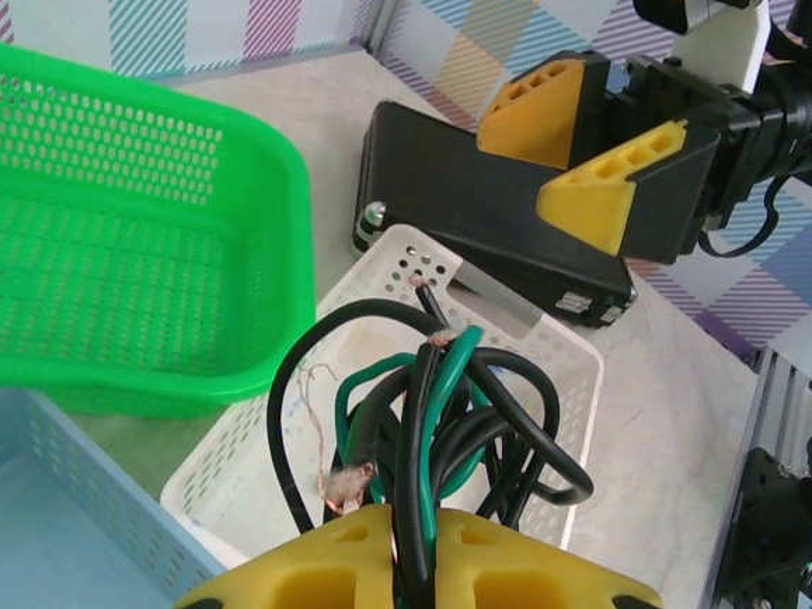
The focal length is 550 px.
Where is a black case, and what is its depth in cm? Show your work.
Position in the image: (469, 197)
Opposite edges: (362, 171), (621, 259)
Span in the image = sqrt((621 - 362)^2 + (259 - 171)^2) = 274 px
Actual span ≈ 29.2 cm
Distance = focal length * actual span / span in the image = 550 * 29.2 / 274 = 58.6 cm
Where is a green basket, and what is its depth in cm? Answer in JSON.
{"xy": [142, 286], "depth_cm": 41.9}
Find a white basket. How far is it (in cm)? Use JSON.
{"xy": [223, 491], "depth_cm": 35.4}
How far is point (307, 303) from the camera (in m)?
0.352
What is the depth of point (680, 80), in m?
0.247
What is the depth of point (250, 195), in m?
0.461
